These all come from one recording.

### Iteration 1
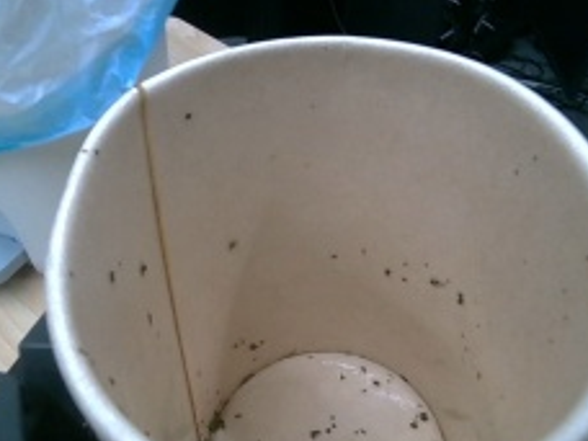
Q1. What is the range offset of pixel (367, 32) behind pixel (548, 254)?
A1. ~168.6 centimetres

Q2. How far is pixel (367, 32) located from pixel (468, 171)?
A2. ~178.1 centimetres

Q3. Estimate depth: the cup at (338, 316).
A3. ~16.1 centimetres


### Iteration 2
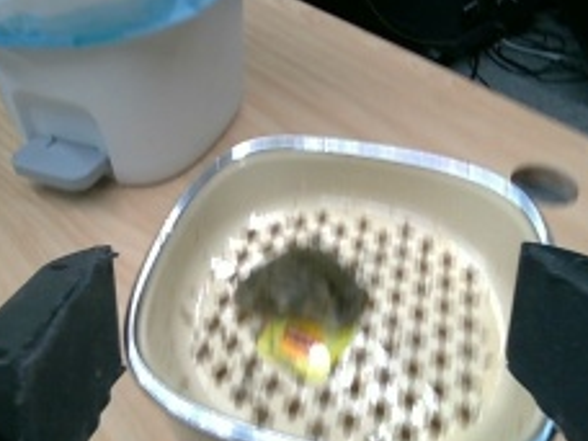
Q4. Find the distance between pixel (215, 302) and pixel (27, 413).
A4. ~15.6 centimetres

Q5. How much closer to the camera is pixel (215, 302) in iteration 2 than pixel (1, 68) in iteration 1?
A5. 6.1 centimetres

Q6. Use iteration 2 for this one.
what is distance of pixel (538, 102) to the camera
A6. ~175.8 centimetres

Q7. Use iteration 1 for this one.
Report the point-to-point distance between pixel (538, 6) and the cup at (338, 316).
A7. ~213.2 centimetres

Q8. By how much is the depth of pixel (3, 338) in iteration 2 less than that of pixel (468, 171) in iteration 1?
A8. 3.4 centimetres

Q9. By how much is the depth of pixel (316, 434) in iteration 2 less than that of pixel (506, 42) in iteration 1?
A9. 186.9 centimetres

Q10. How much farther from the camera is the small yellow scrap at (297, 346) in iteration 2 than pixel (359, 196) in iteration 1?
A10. 7.7 centimetres

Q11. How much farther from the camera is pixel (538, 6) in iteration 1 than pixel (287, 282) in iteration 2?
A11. 176.4 centimetres

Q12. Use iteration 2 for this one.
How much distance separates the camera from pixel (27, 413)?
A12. ~6.0 centimetres

